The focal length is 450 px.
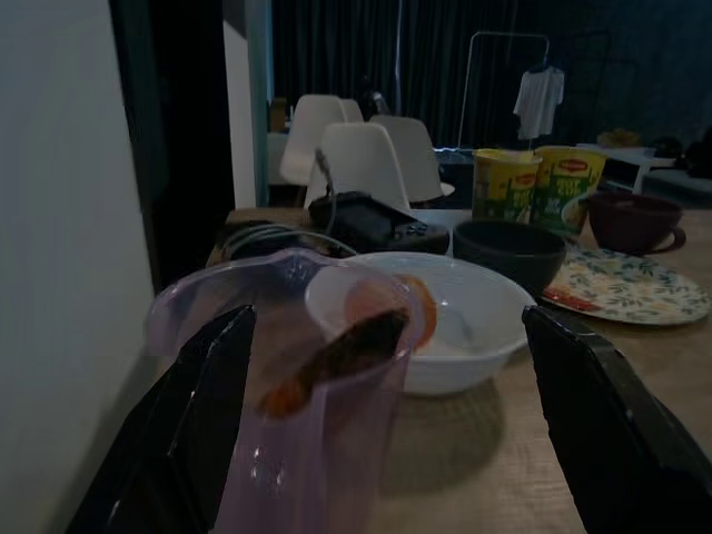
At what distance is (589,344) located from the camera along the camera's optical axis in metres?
0.083

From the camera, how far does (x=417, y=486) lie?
22.8 centimetres

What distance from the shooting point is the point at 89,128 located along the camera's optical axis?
0.396 metres

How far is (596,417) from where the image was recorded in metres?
0.076

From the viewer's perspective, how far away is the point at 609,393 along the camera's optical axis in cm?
7.3

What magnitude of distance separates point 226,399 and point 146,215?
501 mm

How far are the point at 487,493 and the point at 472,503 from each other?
0.44 inches

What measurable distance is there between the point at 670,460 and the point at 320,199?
1.816ft

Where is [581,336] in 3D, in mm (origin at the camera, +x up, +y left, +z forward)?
(-14, -44, 86)

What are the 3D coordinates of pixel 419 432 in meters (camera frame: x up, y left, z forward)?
(-0.098, -0.037, 0.264)

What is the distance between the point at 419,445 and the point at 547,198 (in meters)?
0.403

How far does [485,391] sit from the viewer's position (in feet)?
0.985

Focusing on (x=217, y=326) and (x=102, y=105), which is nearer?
(x=217, y=326)

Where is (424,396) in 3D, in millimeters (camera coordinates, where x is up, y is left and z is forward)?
(-85, -44, 291)

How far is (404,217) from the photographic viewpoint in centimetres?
52.0

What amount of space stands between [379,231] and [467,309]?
0.606 ft

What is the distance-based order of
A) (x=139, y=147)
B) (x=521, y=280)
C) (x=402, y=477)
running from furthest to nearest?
(x=139, y=147) → (x=521, y=280) → (x=402, y=477)

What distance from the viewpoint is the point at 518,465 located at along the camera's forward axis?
242mm

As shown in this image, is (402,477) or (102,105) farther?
(102,105)

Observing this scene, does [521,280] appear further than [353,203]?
No

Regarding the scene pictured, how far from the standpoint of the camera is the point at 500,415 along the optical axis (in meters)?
0.279

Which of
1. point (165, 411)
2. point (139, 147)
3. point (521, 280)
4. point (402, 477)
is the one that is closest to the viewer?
point (165, 411)

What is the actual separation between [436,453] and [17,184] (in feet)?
1.051
